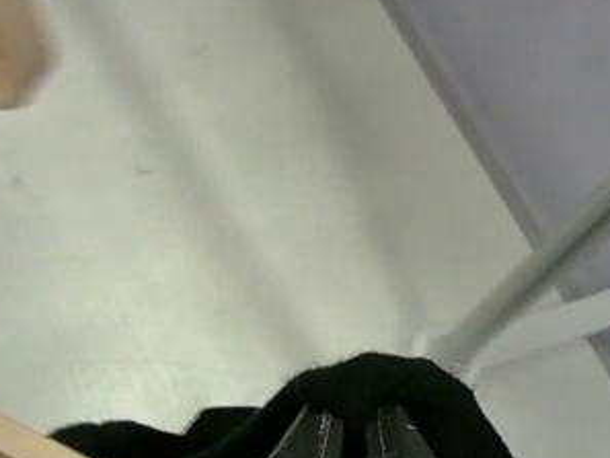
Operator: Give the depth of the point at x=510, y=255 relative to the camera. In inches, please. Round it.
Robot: The camera is 27 inches from the point at x=510, y=255.
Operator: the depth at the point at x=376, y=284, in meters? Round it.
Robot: 0.63 meters.
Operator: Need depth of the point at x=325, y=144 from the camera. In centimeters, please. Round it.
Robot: It's 68 centimeters away.
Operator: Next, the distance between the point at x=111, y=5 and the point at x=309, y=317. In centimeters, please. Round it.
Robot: Somewhere around 31 centimeters.
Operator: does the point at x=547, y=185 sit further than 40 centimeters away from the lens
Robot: yes
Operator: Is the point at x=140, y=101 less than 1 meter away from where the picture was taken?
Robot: yes
